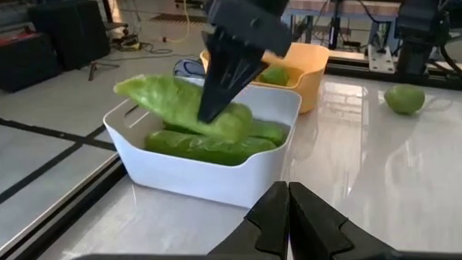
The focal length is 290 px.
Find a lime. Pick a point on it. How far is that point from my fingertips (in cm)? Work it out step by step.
Where the fingertips would meet: pixel (290, 196), depth ≈ 11.0 cm
Lime: pixel (405, 96), depth ≈ 46.6 cm
Ahead = object depth - fingertip depth = 46.6 - 11.0 = 35.6 cm
Right of the fingertips ≈ 21.6 cm
Down from the fingertips ≈ -9.7 cm
Distance = sqrt(ahead^2 + right^2 + down^2) = sqrt(35.6^2 + 21.6^2 + (-9.7)^2) = 42.8 cm
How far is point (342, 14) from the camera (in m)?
1.499
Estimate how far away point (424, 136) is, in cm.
43.4
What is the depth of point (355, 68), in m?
0.620
